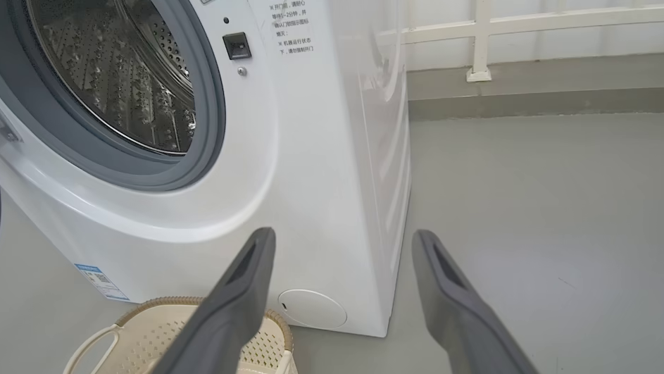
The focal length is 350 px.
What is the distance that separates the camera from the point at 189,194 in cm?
44.4

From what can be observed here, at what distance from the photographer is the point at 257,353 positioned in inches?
20.05

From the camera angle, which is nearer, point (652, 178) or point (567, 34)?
point (652, 178)

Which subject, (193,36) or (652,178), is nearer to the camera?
(193,36)

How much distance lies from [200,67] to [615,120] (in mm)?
987

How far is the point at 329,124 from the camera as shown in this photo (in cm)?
30.4

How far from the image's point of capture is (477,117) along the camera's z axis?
3.255 ft

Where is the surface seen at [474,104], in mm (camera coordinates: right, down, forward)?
(400, -231, 972)

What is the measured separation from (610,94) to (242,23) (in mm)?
967

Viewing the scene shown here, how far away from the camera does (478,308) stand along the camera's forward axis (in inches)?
2.98

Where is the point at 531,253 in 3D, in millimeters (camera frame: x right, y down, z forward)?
(342, 114, 595)

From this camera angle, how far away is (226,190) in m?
0.418

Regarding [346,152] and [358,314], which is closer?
[346,152]

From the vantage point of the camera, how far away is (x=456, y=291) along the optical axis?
0.081 meters

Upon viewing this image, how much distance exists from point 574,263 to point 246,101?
568mm

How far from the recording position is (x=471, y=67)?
3.385 ft

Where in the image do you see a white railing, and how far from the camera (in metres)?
(586, 12), 0.847 metres

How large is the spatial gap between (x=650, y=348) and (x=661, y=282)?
122 mm
